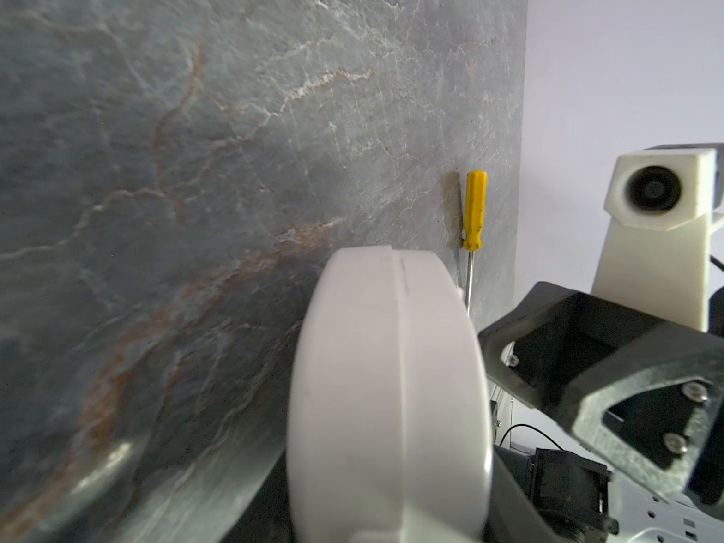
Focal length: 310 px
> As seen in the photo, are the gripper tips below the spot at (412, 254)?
Yes.
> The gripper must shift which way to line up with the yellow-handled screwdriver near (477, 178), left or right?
Right.
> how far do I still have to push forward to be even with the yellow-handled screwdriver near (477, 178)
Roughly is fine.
21 cm.
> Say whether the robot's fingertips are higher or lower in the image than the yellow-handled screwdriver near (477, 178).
Lower.
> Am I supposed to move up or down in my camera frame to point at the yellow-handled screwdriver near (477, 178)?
Up.
